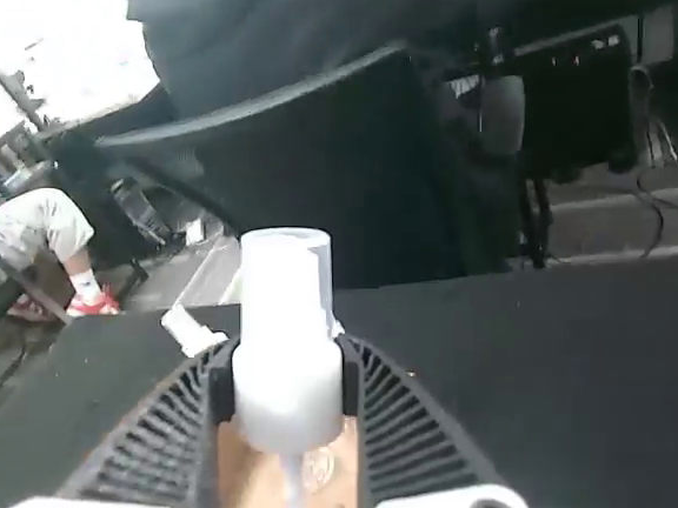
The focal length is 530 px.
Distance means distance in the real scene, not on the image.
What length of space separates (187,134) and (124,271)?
5.461ft

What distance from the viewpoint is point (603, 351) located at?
362 millimetres

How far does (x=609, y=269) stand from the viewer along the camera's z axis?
0.406m

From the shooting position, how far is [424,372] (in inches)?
15.97

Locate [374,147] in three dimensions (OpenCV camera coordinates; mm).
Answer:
(40, -118, 595)

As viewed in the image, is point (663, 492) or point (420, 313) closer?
point (663, 492)

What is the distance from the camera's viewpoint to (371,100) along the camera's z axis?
0.558 metres

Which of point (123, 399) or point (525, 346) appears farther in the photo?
point (123, 399)

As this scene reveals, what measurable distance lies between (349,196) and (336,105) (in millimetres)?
121

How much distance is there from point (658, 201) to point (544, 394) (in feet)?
3.996

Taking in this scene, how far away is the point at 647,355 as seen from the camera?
0.348m

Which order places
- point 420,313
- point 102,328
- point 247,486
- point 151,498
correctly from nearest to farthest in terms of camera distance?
point 151,498
point 247,486
point 420,313
point 102,328

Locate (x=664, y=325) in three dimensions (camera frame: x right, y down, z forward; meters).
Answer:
(0.213, 0.047, 0.358)

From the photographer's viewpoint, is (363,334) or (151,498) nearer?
(151,498)

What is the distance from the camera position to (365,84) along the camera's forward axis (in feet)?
1.791

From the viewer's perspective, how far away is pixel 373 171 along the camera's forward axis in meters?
0.616

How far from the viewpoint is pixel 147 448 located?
87mm

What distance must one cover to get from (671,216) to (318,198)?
104.8 centimetres

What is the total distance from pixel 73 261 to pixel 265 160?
1.404m

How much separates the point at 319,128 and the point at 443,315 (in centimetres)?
26.0

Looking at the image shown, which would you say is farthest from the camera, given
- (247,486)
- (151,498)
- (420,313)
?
(420,313)

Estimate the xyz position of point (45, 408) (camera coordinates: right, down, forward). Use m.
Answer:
(-0.317, 0.167, 0.565)

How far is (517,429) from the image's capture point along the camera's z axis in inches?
13.59
